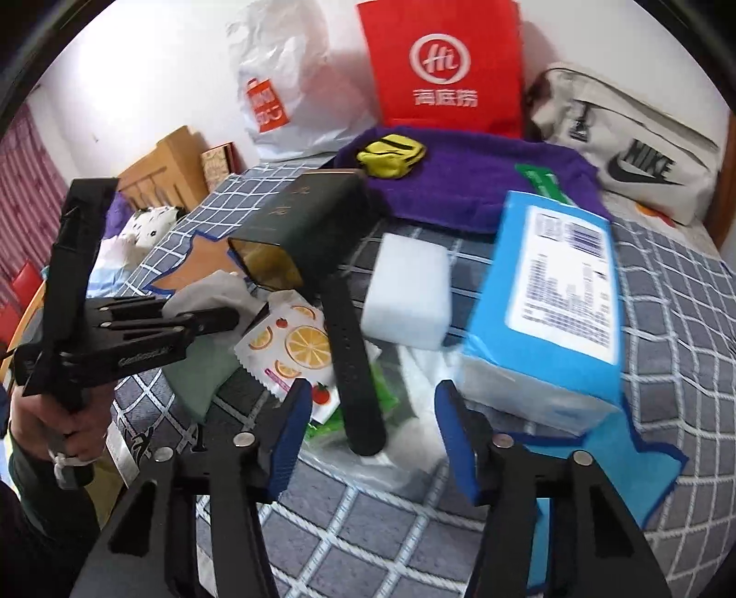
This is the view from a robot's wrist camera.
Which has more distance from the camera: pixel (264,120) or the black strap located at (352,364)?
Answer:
pixel (264,120)
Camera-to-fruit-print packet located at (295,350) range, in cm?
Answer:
16.3
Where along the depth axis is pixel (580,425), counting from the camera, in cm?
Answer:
12.0
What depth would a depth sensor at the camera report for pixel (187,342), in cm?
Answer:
14.5
